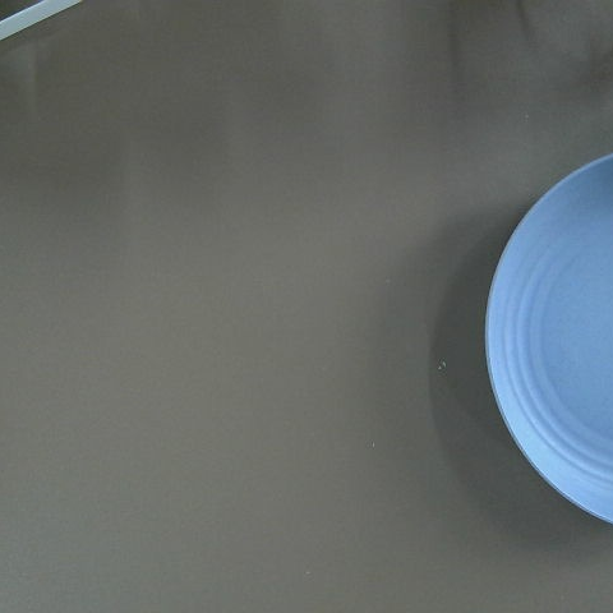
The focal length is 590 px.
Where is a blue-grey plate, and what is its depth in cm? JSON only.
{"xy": [588, 325], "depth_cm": 36.5}
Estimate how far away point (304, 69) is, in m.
0.364
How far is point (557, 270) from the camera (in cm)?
36.5
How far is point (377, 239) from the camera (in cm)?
36.3
